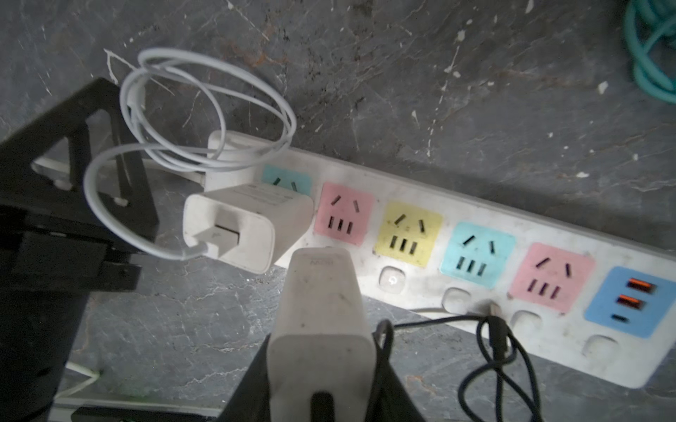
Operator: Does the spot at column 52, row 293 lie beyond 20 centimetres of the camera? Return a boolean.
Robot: false
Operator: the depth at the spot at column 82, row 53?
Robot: 20.0 centimetres
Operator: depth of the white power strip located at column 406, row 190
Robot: 14.3 centimetres
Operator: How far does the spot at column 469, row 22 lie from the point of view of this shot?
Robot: 14.3 centimetres
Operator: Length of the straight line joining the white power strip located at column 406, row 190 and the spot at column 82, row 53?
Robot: 28.3 centimetres
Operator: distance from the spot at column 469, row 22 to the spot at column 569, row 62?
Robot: 6.1 centimetres
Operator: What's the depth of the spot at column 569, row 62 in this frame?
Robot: 13.8 centimetres
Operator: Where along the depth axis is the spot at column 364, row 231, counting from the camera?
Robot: 15.3 centimetres
